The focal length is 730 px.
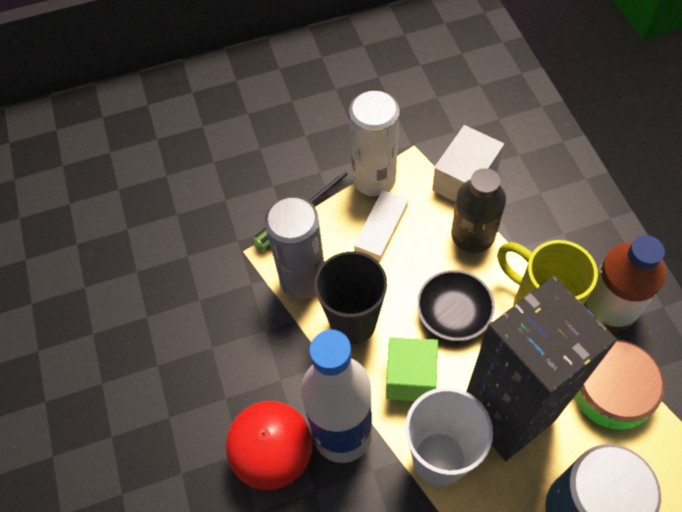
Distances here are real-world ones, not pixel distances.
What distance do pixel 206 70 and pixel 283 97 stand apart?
11.8 centimetres

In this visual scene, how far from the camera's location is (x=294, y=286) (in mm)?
784

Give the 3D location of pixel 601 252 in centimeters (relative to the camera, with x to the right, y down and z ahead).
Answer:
(29.6, -0.4, 82.8)

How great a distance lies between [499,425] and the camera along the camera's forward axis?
67.3 cm

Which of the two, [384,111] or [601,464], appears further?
[384,111]

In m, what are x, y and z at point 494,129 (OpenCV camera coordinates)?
(0.193, -0.159, 0.917)

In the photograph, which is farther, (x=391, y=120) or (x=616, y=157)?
(x=616, y=157)

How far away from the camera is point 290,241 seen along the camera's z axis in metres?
0.70

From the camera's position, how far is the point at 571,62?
210.8 centimetres

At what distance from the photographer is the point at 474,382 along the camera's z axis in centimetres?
66.3

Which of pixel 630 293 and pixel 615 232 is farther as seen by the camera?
pixel 615 232

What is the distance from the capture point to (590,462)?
24.00 inches

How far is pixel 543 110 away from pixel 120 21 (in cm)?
54.7

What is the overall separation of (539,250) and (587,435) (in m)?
0.19

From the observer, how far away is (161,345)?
0.80 meters

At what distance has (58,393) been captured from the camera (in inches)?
30.52

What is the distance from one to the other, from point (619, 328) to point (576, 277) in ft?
0.24
